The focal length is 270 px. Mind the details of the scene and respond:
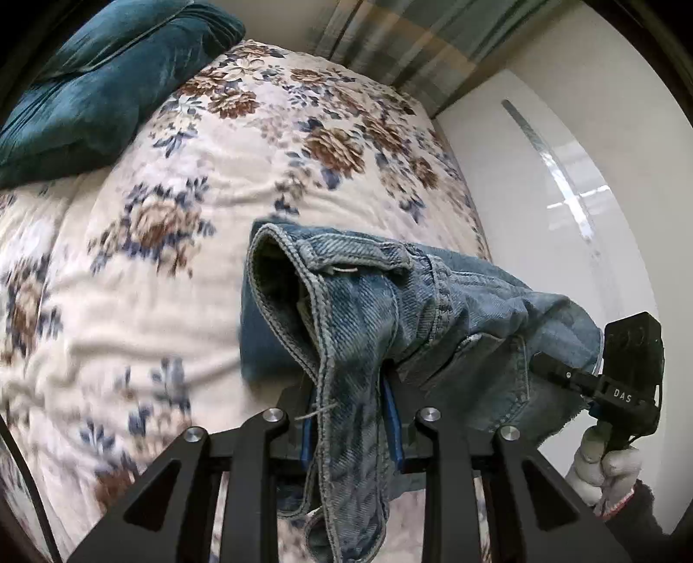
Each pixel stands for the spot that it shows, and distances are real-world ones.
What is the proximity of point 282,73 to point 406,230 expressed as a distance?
658 mm

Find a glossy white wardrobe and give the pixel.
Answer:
[576, 208]

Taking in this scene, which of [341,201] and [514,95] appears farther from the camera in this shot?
[514,95]

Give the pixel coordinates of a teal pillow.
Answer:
(100, 82)

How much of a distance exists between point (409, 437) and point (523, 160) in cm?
102.6

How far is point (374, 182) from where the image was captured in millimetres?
601

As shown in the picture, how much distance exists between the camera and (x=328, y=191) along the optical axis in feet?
1.728

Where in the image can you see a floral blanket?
(182, 277)

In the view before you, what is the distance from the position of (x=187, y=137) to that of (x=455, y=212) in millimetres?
752

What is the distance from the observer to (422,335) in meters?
0.113

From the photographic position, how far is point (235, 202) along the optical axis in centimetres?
43.3

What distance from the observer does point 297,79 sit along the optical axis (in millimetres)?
633

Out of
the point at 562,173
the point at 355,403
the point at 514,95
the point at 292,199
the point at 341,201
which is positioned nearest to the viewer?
the point at 355,403

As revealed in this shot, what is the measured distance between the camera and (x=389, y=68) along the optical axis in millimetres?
919

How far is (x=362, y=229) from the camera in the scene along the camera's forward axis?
53.6 cm

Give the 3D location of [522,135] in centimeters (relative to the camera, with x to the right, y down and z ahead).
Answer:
(65.3, -59.9, 71.2)

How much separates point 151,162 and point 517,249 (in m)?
1.004

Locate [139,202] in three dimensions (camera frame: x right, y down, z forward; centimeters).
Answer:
(-37.3, -16.2, 34.1)

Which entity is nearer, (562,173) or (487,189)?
(562,173)

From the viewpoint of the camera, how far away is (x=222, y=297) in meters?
0.374
